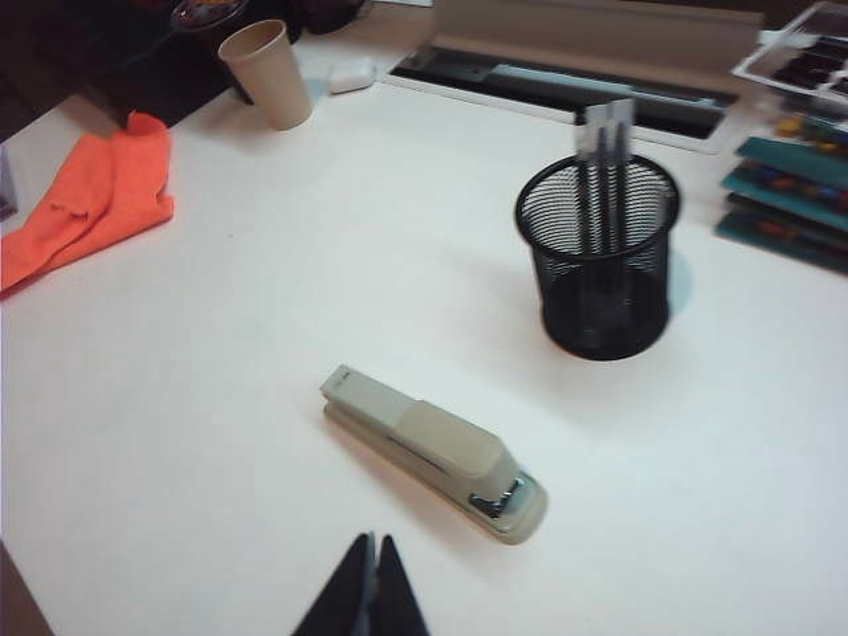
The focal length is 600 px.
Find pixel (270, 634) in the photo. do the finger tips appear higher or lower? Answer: The finger tips are higher in the photo.
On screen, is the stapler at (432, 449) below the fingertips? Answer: No.
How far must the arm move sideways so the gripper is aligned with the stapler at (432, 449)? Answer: It comes to 0.6 cm to the right.
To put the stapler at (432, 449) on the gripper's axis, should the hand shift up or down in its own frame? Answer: Move the gripper down.
